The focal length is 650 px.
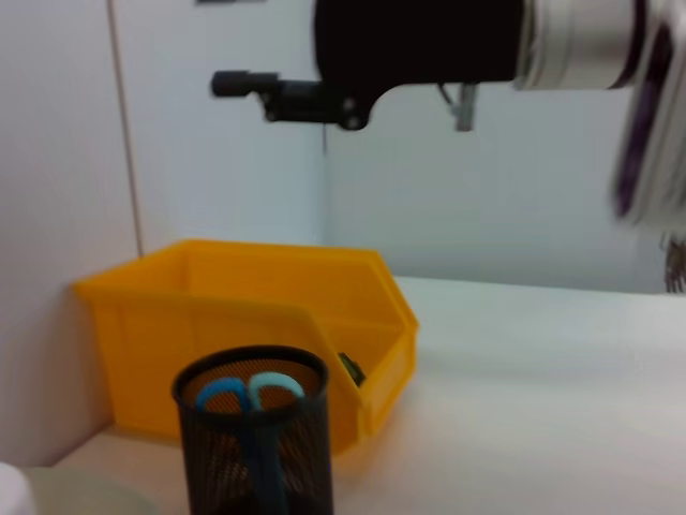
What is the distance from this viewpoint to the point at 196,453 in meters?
0.329

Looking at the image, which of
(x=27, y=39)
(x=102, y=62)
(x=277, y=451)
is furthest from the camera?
(x=102, y=62)

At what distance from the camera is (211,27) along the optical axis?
23.58 inches

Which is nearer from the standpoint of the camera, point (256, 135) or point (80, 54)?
point (80, 54)

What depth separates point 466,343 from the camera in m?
0.636

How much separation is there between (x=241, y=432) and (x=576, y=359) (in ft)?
1.249

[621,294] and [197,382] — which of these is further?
[621,294]

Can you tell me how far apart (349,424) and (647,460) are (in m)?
0.203

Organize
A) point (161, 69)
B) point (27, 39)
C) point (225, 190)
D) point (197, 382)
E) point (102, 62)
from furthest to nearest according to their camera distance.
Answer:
point (225, 190)
point (161, 69)
point (102, 62)
point (27, 39)
point (197, 382)

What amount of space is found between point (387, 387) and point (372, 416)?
39mm

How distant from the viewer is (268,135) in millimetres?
726

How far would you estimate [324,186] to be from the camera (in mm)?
890

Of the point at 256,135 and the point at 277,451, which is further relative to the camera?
the point at 256,135

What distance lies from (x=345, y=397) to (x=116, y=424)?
0.211 m

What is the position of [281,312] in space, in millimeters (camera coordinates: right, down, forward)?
(-34, 33, 408)

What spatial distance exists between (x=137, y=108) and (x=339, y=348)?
250 millimetres

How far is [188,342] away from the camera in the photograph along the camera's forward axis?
0.447 m

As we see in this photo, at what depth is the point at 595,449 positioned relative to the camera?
1.490 ft

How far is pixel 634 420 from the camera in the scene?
489mm

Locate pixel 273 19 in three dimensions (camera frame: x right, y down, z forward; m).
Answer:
(-0.067, -0.259, 0.709)

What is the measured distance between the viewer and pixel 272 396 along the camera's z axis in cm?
38.0

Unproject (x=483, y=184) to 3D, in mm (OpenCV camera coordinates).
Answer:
(188, -97, 829)

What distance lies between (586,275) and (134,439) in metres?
0.582
